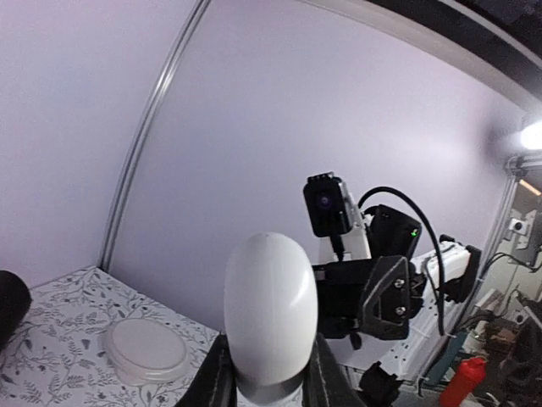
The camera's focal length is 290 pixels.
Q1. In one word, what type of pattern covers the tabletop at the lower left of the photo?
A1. Floral

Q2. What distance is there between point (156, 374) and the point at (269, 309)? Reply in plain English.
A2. The point at (269, 309) lies at a distance from point (156, 374) of about 51.0 cm.

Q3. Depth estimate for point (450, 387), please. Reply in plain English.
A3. Along the camera's viewing axis, point (450, 387) is 60.3 cm out.

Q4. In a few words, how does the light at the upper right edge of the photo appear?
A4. Very bright and overexposed

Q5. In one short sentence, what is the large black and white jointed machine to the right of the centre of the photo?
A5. It is a robotic arm.

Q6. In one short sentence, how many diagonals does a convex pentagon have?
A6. A convex pentagon has five diagonals.

